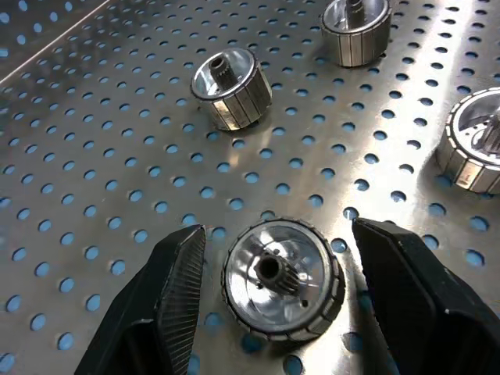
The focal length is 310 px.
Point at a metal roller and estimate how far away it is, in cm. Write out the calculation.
Location: (230, 85)
Edges: (211, 56), (255, 120)
Apparent size = sqrt((255 - 211)**2 + (120 - 56)**2) = 78 px
Real size ~ 4.1 cm
Distance from the camera = focal length * real size / apparent size = 310 * 4.1 / 78 = 16.3 cm
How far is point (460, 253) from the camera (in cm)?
11.0
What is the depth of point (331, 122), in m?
0.154
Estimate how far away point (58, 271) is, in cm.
13.6
